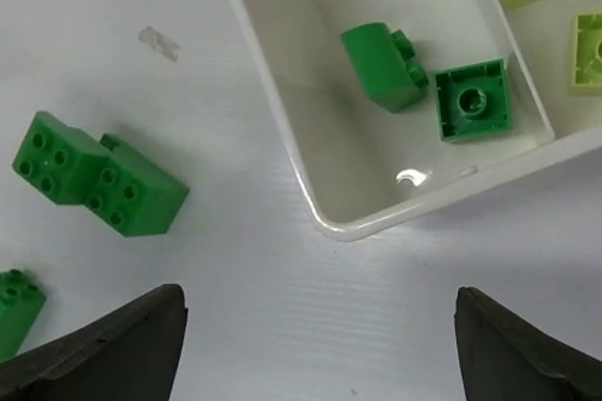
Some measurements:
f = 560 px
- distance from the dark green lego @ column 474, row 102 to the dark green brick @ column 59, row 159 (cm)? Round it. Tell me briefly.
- They're about 21 cm apart.
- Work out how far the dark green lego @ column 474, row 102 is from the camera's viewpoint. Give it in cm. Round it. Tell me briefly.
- It's about 26 cm away.
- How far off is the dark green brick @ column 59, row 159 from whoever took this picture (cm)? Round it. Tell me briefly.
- Roughly 28 cm from the viewpoint.
